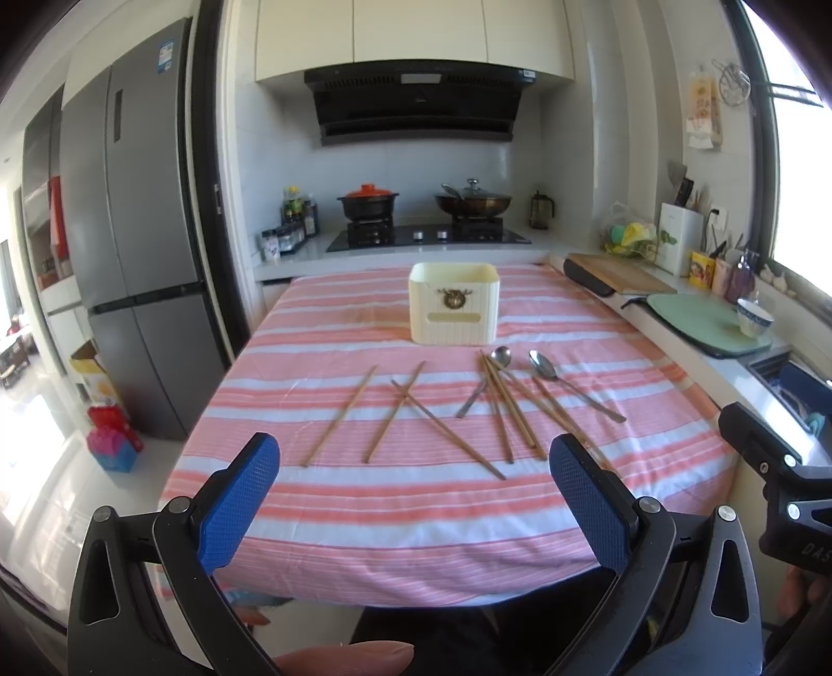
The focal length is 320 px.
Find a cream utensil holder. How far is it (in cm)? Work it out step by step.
Pixel: (455, 299)
Edges: (409, 304), (498, 304)
Apparent span = 498 - 409 = 89 px
Real span ≈ 15.8 cm
Depth = focal length * real span / apparent span = 320 * 15.8 / 89 = 56.8 cm
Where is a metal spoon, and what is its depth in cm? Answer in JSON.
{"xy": [544, 367], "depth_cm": 49.9}
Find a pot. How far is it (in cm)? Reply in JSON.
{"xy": [469, 203], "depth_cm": 109.8}
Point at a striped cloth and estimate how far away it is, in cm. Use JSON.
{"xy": [417, 527], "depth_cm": 28.6}
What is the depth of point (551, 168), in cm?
126.5
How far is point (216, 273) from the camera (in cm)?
89.9
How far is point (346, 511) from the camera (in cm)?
30.2
